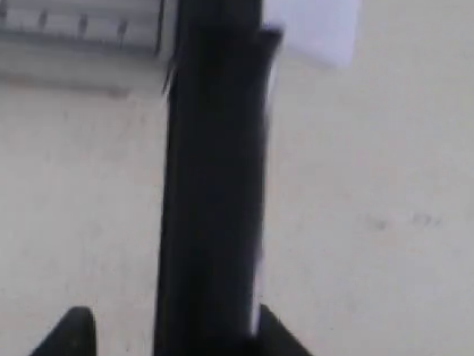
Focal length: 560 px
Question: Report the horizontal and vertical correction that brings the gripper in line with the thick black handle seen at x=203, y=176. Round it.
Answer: Roughly 0 in right and 2 in up.

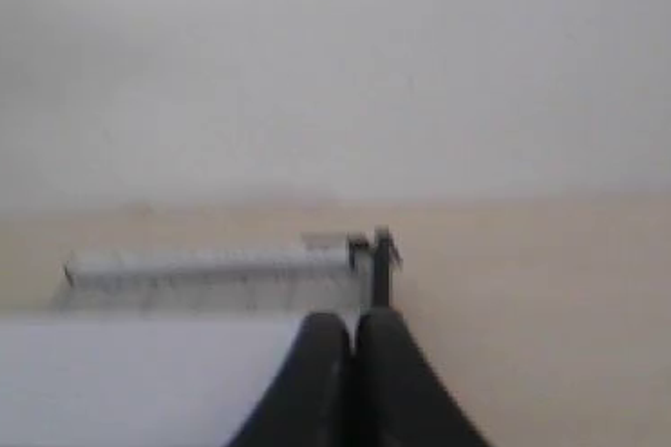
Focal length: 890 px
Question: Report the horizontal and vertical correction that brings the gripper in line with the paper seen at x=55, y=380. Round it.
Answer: Roughly 5 in left and 7 in down.

